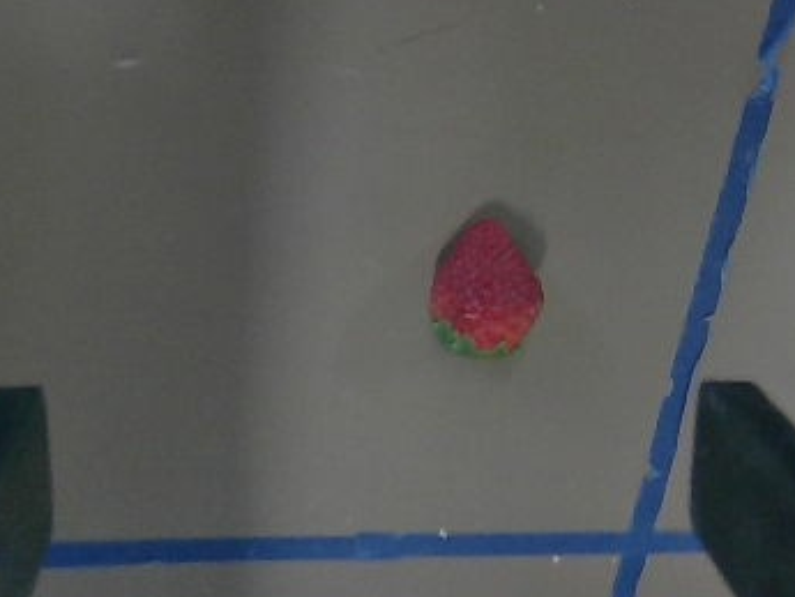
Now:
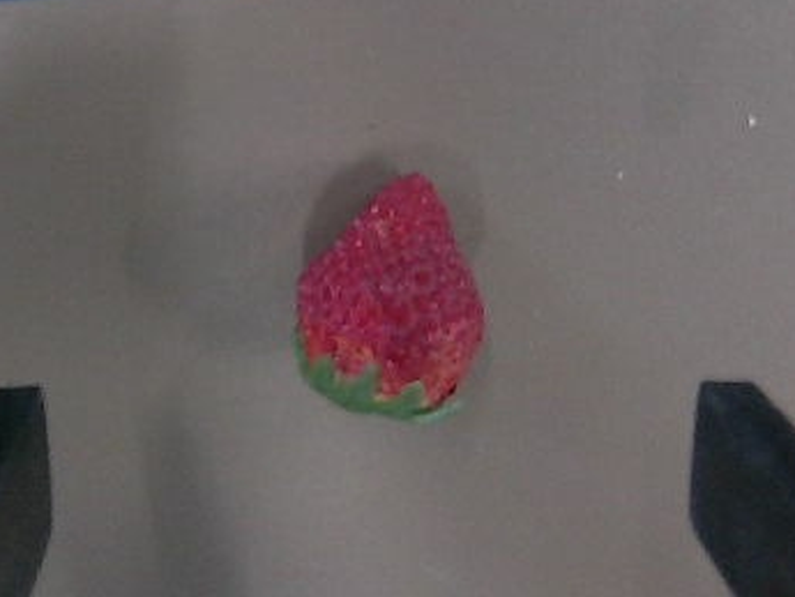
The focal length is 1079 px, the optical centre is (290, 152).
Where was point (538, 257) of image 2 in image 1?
[482, 53]
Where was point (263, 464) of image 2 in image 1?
[283, 158]
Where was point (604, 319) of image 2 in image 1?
[516, 107]
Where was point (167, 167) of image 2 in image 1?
out of view
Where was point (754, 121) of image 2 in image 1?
out of view
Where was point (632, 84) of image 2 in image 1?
out of view
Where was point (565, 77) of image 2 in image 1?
out of view
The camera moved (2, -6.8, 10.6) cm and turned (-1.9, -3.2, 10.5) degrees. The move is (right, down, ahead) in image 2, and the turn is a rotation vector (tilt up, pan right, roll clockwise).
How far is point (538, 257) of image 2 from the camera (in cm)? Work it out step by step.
In image 1: (482, 53)
Lens distortion: small
With the camera's turn undone = (482, 53) rotated by (1.9, 3.2, -10.5) degrees = (520, -24)
Disparity in y = -24 − 257 = -281 px
Pixels from centre = -24 − 152 = -176 px
Depth = (focal length × move down − pixels from centre × move ahead) / disparity = (1079 × (-6.8) − (-176) × 10.6) / (-281) = (-7337.2 − (-1865.6)) / (-281) = -5471.6 / (-281) = 19.5 cm
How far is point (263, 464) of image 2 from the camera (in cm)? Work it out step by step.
In image 1: (283, 158)
Lens distortion: small
With the camera's turn undone = (283, 158) rotated by (1.9, 3.2, -10.5) degrees = (341, 118)
Disparity in y = 118 − 464 = -346 px
Pixels from centre = 118 − 152 = -34 px
Depth = (focal length × move down − pixels from centre × move ahead) / disparity = (1079 × (-6.8) − (-34) × 10.6) / (-346) = (-7337.2 − (-360.4)) / (-346) = -6976.8 / (-346) = 20.2 cm
